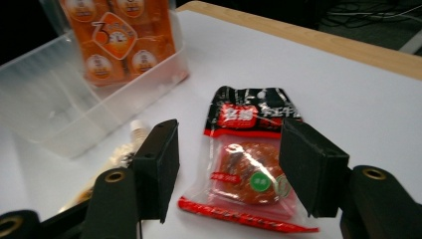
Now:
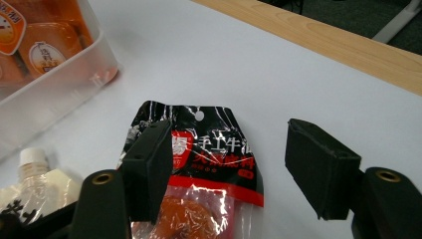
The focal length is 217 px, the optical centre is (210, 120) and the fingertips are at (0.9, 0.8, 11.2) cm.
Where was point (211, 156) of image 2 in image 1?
[272, 119]
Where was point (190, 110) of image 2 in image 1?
[254, 91]
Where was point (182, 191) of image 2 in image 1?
[255, 139]
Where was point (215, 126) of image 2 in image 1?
[273, 101]
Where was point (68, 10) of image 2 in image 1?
[164, 28]
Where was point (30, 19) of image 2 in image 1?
[140, 35]
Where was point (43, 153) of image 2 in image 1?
[144, 124]
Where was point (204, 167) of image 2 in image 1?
[268, 126]
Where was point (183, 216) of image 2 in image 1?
[260, 151]
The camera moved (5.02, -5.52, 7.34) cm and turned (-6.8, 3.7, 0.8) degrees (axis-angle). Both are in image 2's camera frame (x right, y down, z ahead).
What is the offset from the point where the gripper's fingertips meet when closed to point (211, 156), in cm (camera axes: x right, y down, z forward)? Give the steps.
Match in image 1: (272, 119)
Lens distortion: small
Corrected for the turn = (272, 119) rotated by (6.8, -3.7, -0.8) degrees = (257, 93)
Parallax in y = 93 − 156 = -63 px
Pixels from centre = 93 − 120 = -27 px
Depth = (focal length × move down − pixels from centre × move ahead) / parallax = (217 × (-5.52) − (-27) × 7.34) / (-63) = (-1197.84 − (-198.18)) / (-63) = -999.66 / (-63) = 15.9 cm
Right of the camera = (x − centre x) × depth / focal length = (211 − 210) × 15.9 / 217 = 0.1 cm
Down from the camera = (y − centre y) × depth / focal length = (156 − 120) × 15.9 / 217 = 2.6 cm
From the fingertips = (right, down, depth) − fingertips = (0.1, 2.6, 15.9) − (0.9, 0.8, 11.2) = (-0.8, 1.8, 4.7) cm
Would the fingertips close on that exact spot? no
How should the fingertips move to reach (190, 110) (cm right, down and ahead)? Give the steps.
Match in image 1: (254, 91)
Lens distortion: small
Corrected for the turn = (254, 91) rotated by (6.8, -3.7, -0.8) degrees = (240, 64)
Parallax in x = 240 − 190 = 50 px
Pixels from centre = 240 − 210 = 30 px
Depth = (focal length × move right − pixels from centre × move ahead) / parallax = (217 × 5.02 − 30 × 7.34) / 50 = (1089.34 − 220.2) / 50 = 869.14 / 50 = 17.4 cm
Right of the camera = (x − centre x) × depth / focal length = (190 − 210) × 17.4 / 217 = -1.6 cm
Down from the camera = (y − centre y) × depth / focal length = (110 − 120) × 17.4 / 217 = -0.8 cm
From the fingertips = (right, down, depth) − fingertips = (-1.6, -0.8, 17.4) − (0.9, 0.8, 11.2) = (-2.5, -1.6, 6.2) cm
Would the fingertips close on that exact spot? no
